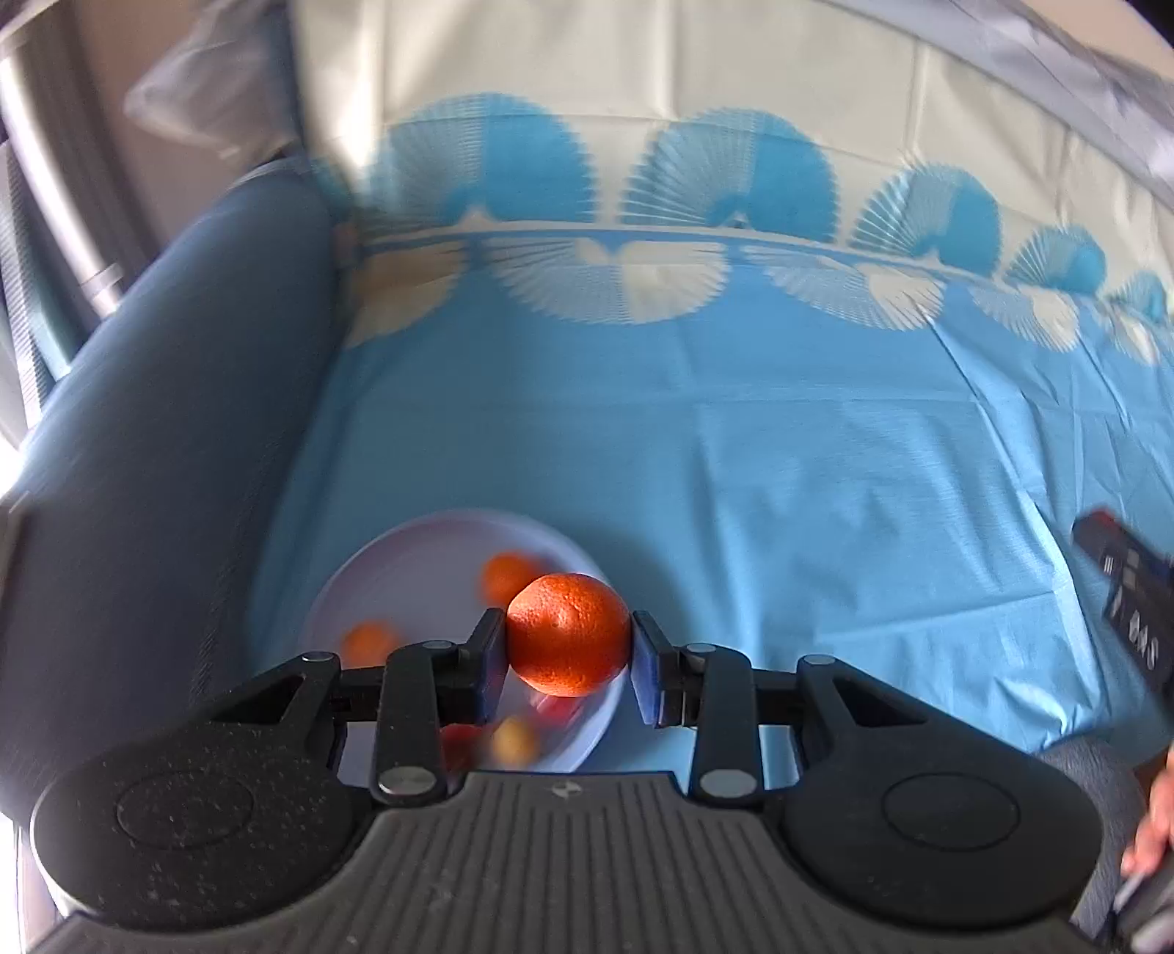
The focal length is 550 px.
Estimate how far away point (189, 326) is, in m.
0.322
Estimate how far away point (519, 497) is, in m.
0.396
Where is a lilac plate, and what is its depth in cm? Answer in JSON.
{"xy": [417, 574], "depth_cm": 34.4}
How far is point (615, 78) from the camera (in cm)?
44.5
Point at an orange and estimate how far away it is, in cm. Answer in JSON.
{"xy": [569, 630], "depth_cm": 13.0}
